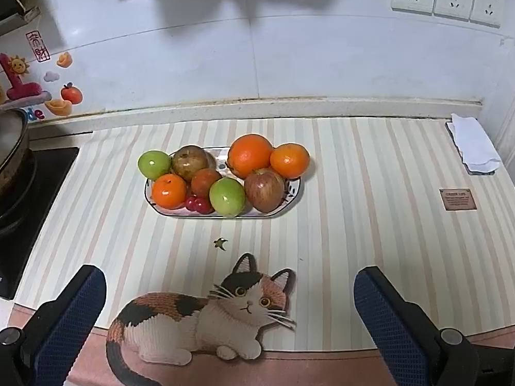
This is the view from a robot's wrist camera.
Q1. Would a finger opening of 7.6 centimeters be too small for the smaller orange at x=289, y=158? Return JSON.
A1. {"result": false}

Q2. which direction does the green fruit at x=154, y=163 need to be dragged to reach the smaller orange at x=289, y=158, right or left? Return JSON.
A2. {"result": "right"}

